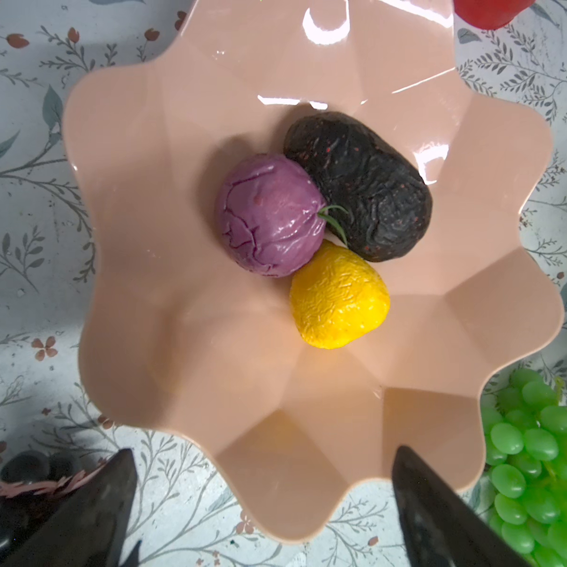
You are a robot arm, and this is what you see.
Operator: Would the left-right distance between the purple fruit at (270,201) and the dark bumpy avocado start shrinking if the purple fruit at (270,201) rolled toward the right of the picture?
Robot: yes
Operator: Scanning the image column by column from left to right, which do you reach first, the dark bumpy avocado or the purple fruit at (270,201)?
Robot: the purple fruit
